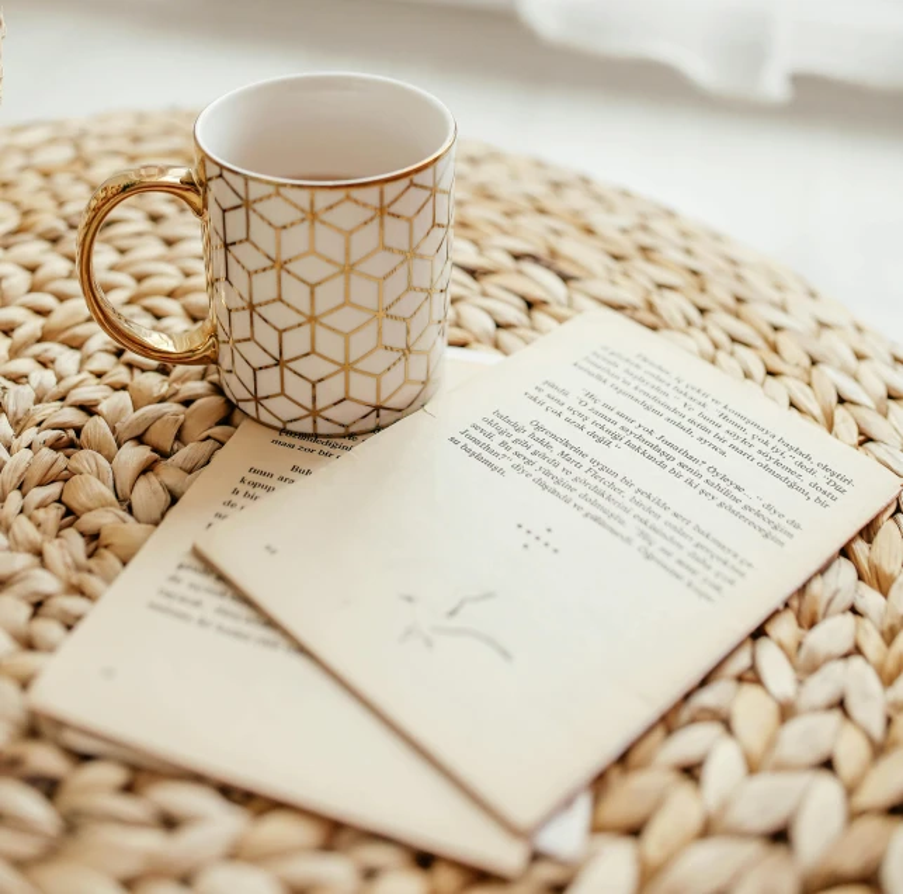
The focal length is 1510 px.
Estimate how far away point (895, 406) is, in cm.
54.0
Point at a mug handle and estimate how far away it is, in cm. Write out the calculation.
Position in the image: (94, 293)
Endpoints: (125, 170), (157, 360)
Size in the image = sqrt((157 - 125)^2 + (360 - 170)^2) = 193 px
Real size: about 6.4 cm
Distance from the camera = focal length * real size / size in the image = 1510 * 6.4 / 193 = 50.1 cm
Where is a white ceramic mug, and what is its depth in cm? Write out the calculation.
Position in the image: (311, 250)
Endpoints: (294, 430), (325, 76)
Size in the image = sqrt((325 - 294)^2 + (430 - 76)^2) = 355 px
Real size: about 11.4 cm
Distance from the camera = focal length * real size / size in the image = 1510 * 11.4 / 355 = 48.5 cm
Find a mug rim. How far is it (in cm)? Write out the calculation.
Position in the image: (330, 184)
Endpoints: (195, 137), (457, 134)
Size in the image = sqrt((457 - 195)^2 + (137 - 134)^2) = 262 px
Real size: about 7.9 cm
Distance from the camera = focal length * real size / size in the image = 1510 * 7.9 / 262 = 45.5 cm
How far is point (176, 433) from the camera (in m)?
0.508
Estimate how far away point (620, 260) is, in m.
0.609
